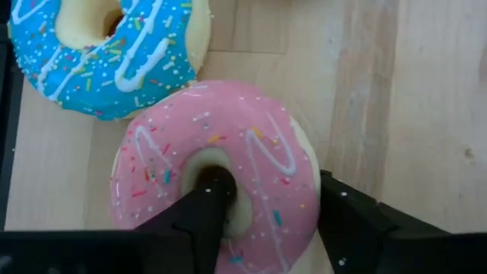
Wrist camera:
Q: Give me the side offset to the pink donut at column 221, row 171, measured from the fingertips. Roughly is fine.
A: Left by 2 centimeters
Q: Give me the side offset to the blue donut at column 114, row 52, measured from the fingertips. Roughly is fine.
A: Left by 6 centimeters
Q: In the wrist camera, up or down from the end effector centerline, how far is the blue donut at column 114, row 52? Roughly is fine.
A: Up by 5 centimeters
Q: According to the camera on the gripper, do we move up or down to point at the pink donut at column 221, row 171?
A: Up
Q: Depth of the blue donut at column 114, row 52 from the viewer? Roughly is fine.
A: About 9 centimeters
